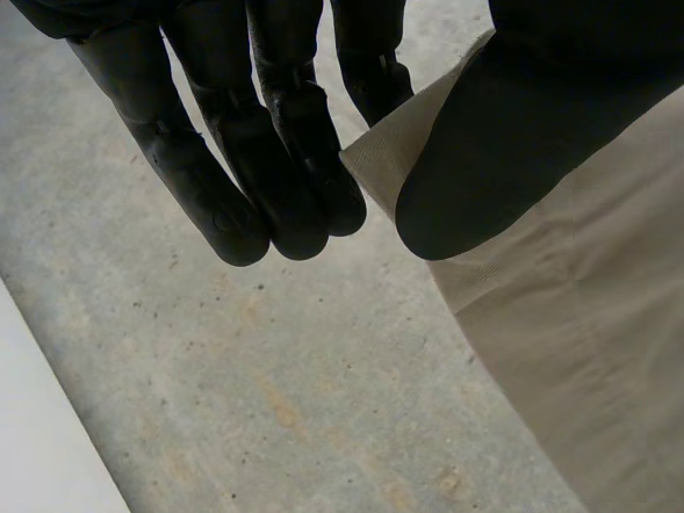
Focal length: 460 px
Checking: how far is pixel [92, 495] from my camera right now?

547mm

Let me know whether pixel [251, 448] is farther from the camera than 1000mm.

no

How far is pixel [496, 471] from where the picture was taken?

495mm

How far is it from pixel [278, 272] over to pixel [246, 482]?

266mm

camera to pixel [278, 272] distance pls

626mm

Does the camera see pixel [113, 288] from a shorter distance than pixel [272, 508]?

no

